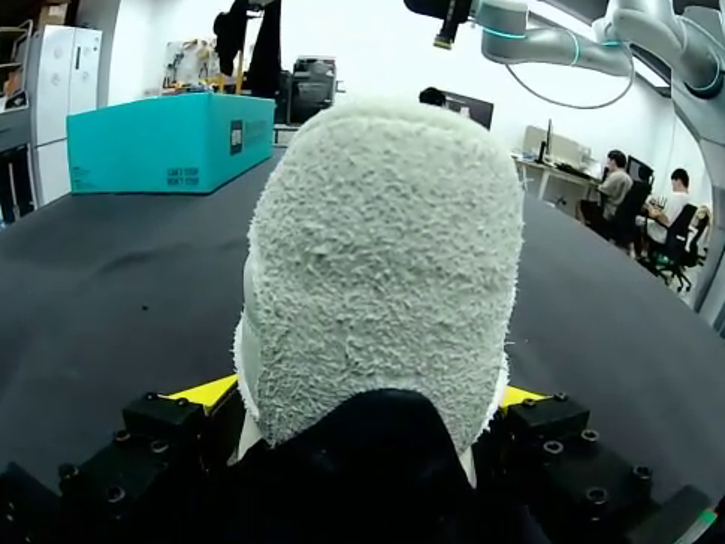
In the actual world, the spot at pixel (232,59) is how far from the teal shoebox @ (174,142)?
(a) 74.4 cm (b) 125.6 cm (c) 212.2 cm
c

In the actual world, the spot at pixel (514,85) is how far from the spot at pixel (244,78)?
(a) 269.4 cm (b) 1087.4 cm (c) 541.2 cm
a

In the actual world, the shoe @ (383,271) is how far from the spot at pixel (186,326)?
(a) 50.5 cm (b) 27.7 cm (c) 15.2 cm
c

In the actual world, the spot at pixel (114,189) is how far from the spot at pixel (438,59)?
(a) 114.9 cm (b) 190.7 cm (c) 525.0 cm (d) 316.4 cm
d

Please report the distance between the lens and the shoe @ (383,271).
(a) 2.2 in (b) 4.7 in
a

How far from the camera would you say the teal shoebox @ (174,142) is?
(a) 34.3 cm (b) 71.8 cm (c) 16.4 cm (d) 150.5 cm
a

